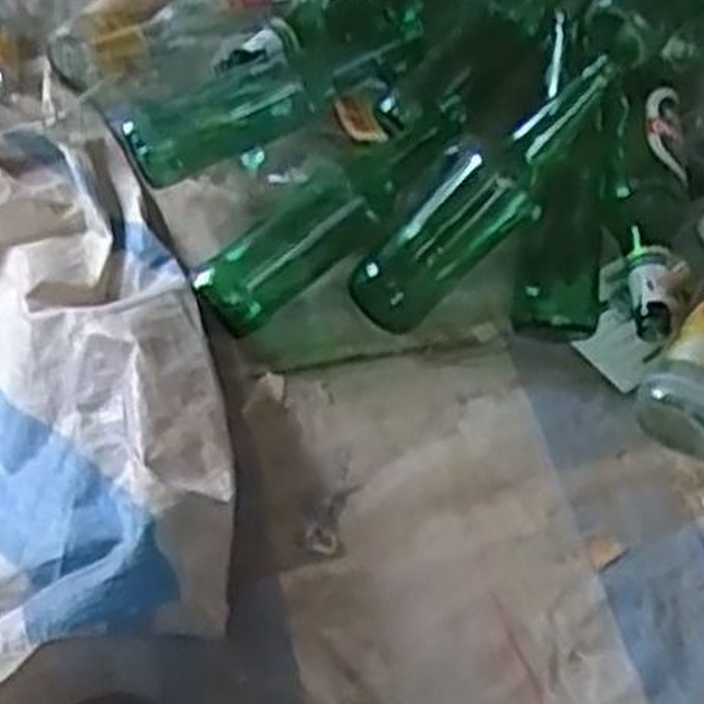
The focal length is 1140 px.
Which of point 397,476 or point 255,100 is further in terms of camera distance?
point 255,100

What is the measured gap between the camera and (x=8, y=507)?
82.6 centimetres

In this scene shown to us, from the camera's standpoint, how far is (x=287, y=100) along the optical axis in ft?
3.387

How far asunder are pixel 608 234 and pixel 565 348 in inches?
4.00

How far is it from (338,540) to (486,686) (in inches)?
5.79

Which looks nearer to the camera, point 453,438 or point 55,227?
point 453,438

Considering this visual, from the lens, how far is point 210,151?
3.417ft

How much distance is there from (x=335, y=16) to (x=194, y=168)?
18.9 cm

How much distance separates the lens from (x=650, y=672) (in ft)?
2.484

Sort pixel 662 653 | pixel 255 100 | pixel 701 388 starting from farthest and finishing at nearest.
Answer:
pixel 255 100 → pixel 701 388 → pixel 662 653

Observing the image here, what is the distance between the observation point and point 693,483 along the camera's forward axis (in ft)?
2.844

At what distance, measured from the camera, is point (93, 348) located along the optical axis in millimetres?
853

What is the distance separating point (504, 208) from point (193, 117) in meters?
0.304

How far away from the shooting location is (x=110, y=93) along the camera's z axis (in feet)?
3.776

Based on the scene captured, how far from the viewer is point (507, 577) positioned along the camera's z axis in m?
0.806

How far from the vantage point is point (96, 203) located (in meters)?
1.069

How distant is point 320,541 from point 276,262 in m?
0.248

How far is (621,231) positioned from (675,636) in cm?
33.9

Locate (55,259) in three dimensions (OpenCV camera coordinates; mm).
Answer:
(-261, -81, 1007)

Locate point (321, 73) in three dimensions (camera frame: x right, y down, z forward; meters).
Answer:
(-0.027, -0.250, 1.022)

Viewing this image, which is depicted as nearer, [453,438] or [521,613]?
[521,613]

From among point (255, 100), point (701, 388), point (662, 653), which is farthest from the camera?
point (255, 100)

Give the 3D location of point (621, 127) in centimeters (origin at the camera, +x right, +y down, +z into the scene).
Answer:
(23.7, -19.7, 99.7)
